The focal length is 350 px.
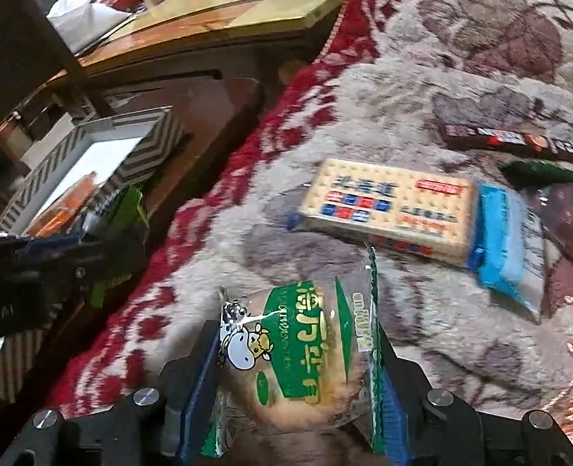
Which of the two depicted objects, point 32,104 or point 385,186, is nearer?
point 385,186

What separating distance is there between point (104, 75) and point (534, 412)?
1229 millimetres

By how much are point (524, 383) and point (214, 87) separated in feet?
1.403

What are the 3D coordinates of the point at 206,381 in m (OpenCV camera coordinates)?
(-0.022, 0.041, 0.089)

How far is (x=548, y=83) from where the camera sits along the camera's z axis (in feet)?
0.904

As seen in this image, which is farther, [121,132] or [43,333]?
[121,132]

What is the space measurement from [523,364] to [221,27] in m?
0.650

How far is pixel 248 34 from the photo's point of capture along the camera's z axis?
54.1 centimetres

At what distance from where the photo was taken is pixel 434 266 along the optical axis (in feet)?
0.636

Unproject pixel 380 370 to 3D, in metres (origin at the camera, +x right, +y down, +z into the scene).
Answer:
(0.027, 0.039, 0.092)

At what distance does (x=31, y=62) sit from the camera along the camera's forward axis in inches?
16.94

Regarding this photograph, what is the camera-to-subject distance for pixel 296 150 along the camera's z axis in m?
0.296

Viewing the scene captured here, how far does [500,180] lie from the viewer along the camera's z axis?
21.7 cm

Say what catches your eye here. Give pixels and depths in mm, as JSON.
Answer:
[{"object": "yellow-and-blue cracker pack", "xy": [399, 212], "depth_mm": 198}, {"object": "dark chocolate bar", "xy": [513, 140], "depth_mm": 228}]

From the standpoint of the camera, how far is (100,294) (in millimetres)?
151

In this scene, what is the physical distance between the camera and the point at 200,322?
0.222 m

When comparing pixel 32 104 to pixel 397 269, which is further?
pixel 32 104

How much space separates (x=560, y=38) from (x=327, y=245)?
34.3 centimetres
